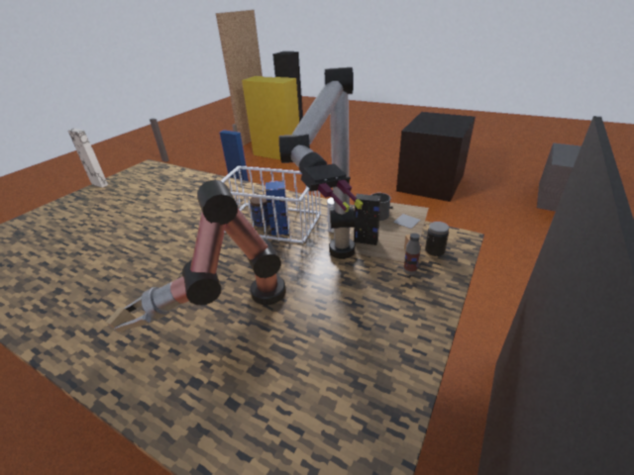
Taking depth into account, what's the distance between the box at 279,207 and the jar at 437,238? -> roughly 58 cm
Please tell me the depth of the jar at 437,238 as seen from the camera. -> roughly 120 cm
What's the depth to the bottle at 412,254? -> roughly 113 cm
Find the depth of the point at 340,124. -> roughly 105 cm
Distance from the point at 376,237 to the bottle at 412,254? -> roughly 19 cm
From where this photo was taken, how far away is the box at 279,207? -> roughly 134 cm
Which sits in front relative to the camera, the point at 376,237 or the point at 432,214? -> the point at 376,237
